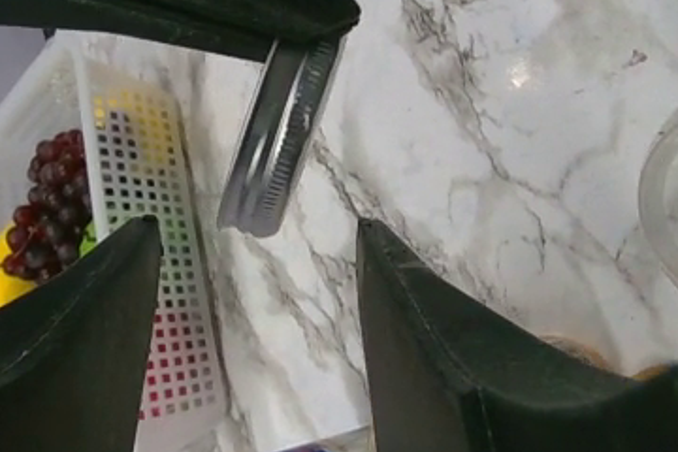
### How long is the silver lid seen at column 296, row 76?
4 cm.

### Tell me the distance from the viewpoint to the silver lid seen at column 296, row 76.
14 cm.

